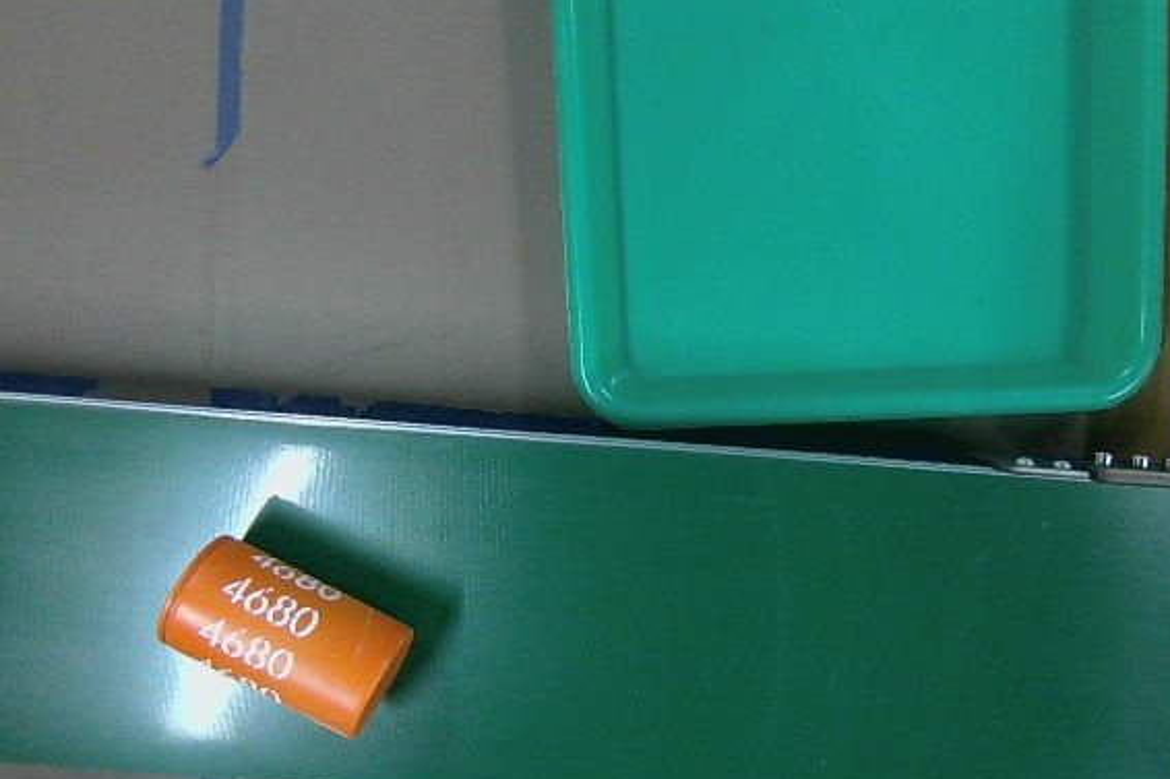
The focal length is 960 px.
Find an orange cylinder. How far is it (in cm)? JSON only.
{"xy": [251, 614], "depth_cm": 35.8}
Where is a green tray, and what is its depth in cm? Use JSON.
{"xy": [860, 197], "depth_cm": 42.2}
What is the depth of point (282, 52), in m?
0.419
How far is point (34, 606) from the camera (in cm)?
38.6
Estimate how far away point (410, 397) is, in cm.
44.1
